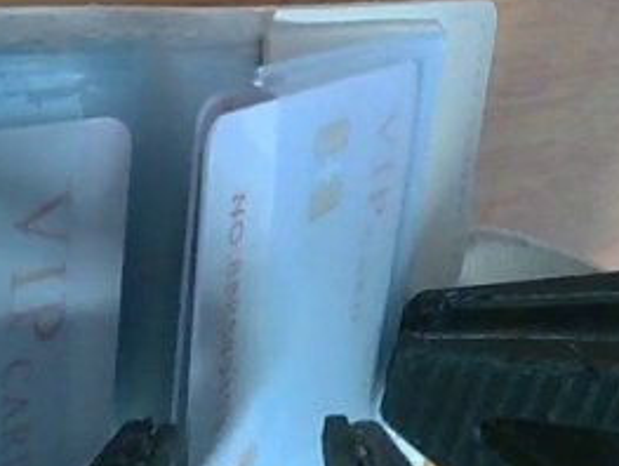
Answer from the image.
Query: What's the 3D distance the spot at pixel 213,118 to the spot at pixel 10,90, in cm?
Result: 2.0 centimetres
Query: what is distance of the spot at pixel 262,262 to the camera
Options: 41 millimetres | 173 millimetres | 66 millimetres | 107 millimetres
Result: 107 millimetres
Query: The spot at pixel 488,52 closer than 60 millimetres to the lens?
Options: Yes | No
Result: No
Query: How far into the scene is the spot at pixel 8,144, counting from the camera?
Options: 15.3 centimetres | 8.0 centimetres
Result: 8.0 centimetres
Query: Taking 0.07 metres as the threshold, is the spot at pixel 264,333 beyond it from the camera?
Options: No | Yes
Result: Yes
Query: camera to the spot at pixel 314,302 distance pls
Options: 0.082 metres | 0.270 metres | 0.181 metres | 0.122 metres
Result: 0.122 metres
